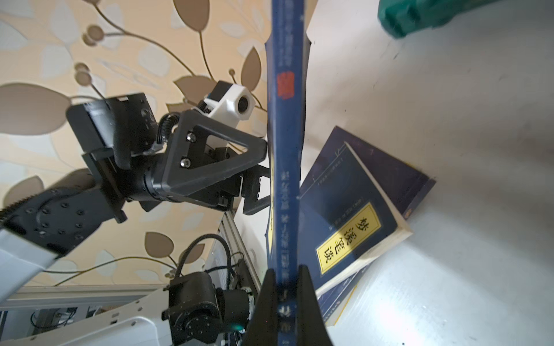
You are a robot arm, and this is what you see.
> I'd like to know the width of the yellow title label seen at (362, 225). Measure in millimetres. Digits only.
25
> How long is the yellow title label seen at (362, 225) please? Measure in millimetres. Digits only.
85
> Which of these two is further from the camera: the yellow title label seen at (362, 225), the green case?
green case
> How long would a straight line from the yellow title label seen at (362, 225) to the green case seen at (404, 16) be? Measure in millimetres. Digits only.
237
